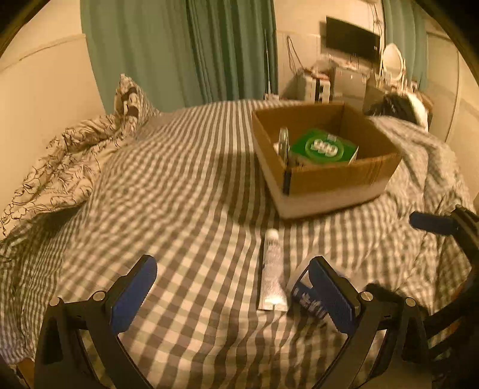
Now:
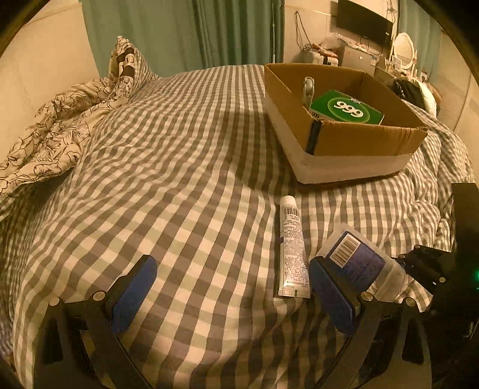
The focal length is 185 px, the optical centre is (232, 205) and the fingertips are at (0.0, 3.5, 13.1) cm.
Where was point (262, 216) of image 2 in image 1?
[249, 248]
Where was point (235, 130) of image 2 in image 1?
[228, 172]
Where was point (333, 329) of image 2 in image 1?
[311, 336]
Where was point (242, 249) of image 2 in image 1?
[231, 273]
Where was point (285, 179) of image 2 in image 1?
[271, 214]
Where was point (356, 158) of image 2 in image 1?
[330, 192]
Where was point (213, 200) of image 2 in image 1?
[209, 236]
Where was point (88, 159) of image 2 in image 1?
[103, 197]
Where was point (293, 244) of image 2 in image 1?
[271, 269]
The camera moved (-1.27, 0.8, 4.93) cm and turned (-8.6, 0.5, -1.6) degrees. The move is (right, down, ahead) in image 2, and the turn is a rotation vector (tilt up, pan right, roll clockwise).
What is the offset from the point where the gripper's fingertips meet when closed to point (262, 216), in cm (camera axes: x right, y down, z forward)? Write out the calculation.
In image 1: (249, 248)
Lens distortion: small
Without the rotation = (249, 248) rotated by (8.6, -0.5, 1.6) degrees = (246, 220)
Parallax in x = 246 − 262 = -16 px
Pixels from centre = 246 − 232 = 14 px
Depth = (focal length × move right − pixels from centre × move ahead) ÷ parallax = (185 × (-1.27) − 14 × 4.93) ÷ (-16) = (-234.95 − 69.02) ÷ (-16) = -303.97 ÷ (-16) = 19.0 cm
Right of the camera = (x − centre x) × depth ÷ focal length = (262 − 232) × 19.0 ÷ 185 = 3.1 cm
Down from the camera = (y − centre y) × depth ÷ focal length = (216 − 205) × 19.0 ÷ 185 = 1.1 cm
From the fingertips = (right, down, depth) − fingertips = (3.1, 1.1, 19.0) − (0.0, 3.5, 13.1) = (3.1, -2.4, 5.9) cm
Would the fingertips close on that exact spot? no
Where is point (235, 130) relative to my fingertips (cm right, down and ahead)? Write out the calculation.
In image 1: (228, 172)
Lens distortion: too large to triangulate
Depth by eye ≈ 28.6 cm
Right of the camera ≈ 0.4 cm
Down from the camera ≈ -12.2 cm
From the fingertips = (right, down, depth) − fingertips = (0.4, -12.2, 28.6) − (0.0, 3.5, 13.1) = (0.4, -15.7, 15.5) cm
Would the fingertips close on that exact spot? no
